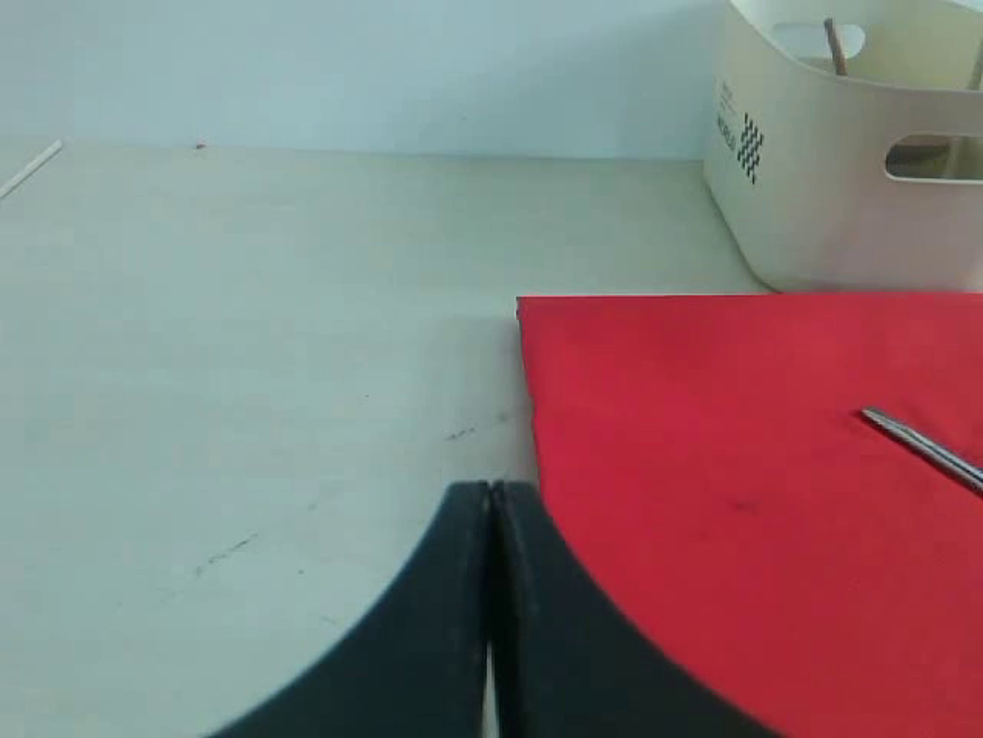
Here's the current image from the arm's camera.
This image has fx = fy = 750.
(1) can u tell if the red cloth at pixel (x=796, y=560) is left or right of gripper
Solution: right
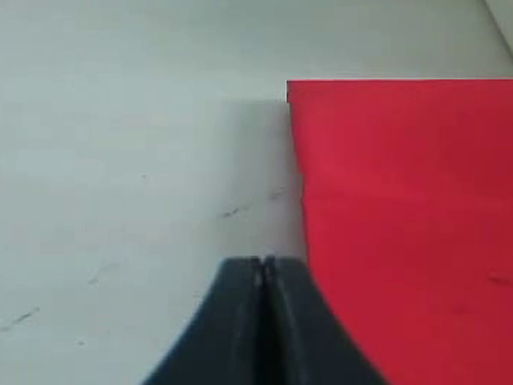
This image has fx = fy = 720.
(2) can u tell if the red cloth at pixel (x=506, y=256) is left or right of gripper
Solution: right
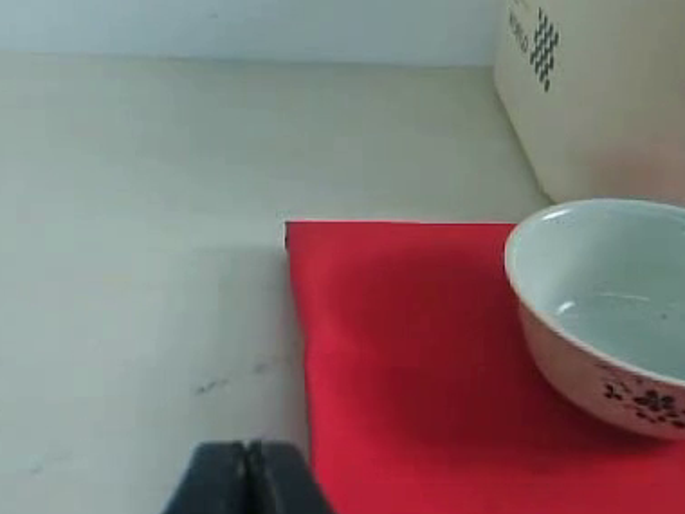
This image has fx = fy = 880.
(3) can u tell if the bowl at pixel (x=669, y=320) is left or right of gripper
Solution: right
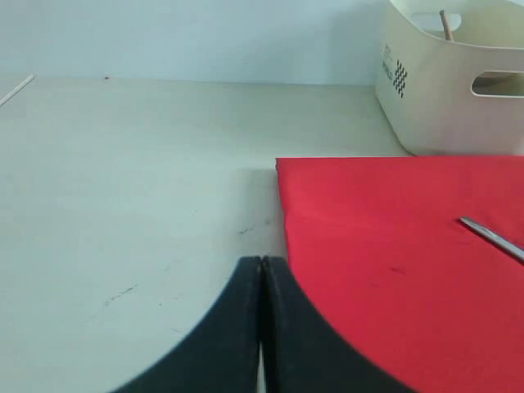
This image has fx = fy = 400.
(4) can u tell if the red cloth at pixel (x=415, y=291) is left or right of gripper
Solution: right
